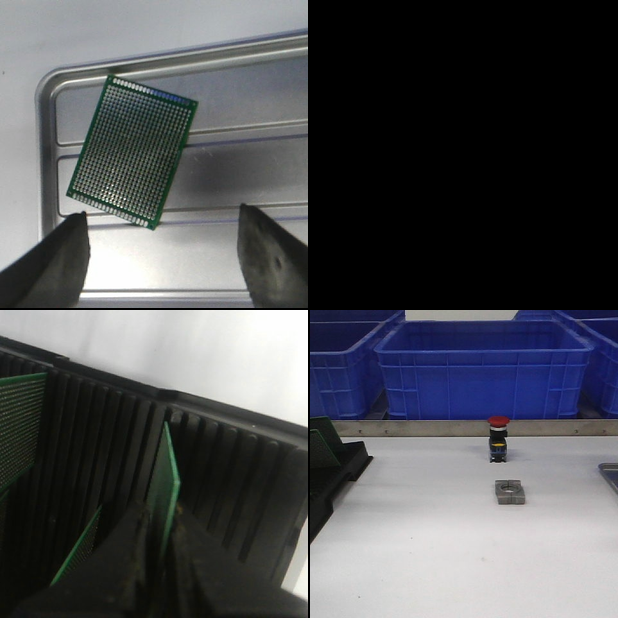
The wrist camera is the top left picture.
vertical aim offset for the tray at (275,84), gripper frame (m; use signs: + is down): -0.04
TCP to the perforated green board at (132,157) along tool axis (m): 0.07
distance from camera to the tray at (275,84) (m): 0.17
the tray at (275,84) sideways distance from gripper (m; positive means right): +0.06
